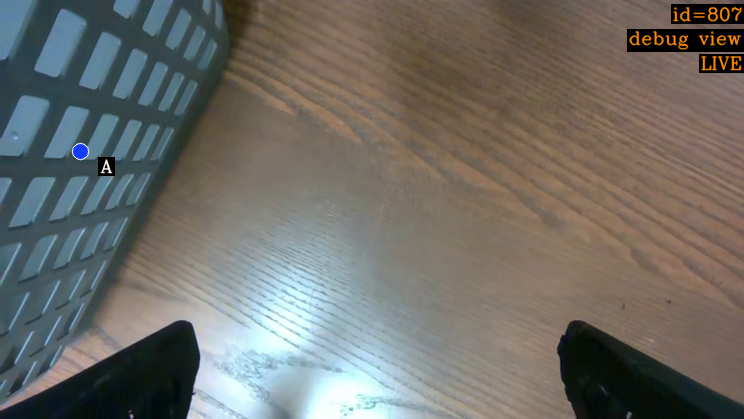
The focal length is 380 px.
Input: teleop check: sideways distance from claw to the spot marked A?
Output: left 14.6 centimetres
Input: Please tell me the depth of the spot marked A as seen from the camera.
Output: 18.6 centimetres
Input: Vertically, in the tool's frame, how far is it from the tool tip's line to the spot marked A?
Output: up 1.6 centimetres
